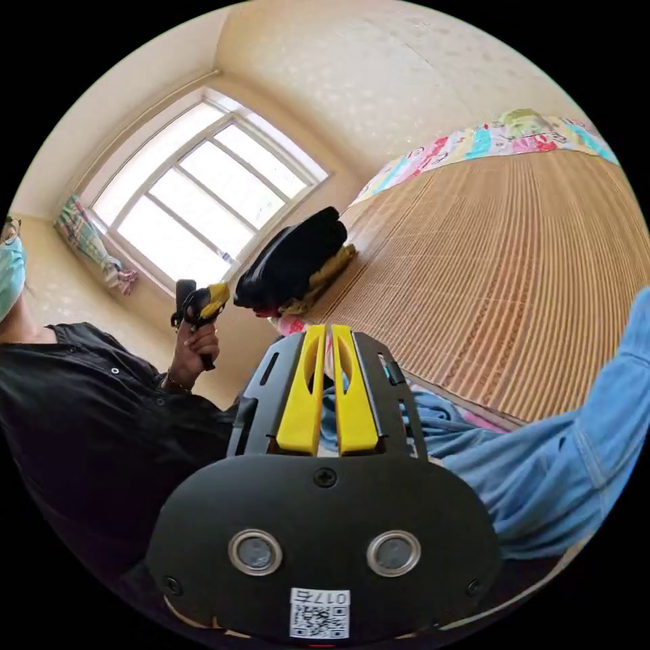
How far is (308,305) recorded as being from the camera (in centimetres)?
62.6

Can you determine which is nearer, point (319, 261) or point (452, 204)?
point (452, 204)

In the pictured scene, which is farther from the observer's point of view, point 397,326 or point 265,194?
point 265,194

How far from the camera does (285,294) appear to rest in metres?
0.607

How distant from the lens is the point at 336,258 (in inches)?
24.03

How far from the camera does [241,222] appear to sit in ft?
4.960

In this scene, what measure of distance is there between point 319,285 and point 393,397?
0.571 m

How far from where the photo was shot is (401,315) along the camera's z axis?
32.6 centimetres

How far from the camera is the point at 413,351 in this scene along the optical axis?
0.270 m

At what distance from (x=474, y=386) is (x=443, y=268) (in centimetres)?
23.3

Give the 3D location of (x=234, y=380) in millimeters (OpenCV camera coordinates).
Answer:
(-903, 475, 1723)

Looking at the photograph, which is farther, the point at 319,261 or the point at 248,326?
the point at 248,326

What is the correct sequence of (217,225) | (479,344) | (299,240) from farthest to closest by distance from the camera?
(217,225) → (299,240) → (479,344)

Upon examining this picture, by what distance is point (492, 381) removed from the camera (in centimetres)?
15.7

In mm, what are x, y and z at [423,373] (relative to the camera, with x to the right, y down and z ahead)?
(134, 56, 236)

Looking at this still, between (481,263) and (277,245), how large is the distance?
1.736ft

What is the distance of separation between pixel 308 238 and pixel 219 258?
54.61 inches

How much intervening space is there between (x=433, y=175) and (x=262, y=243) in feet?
4.810

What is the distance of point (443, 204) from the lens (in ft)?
1.344

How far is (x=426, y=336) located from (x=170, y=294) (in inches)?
73.76

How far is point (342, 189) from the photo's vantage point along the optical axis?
5.356 feet

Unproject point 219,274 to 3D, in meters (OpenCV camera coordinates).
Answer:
(-0.980, -0.533, 1.553)

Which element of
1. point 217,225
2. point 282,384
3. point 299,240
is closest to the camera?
point 282,384
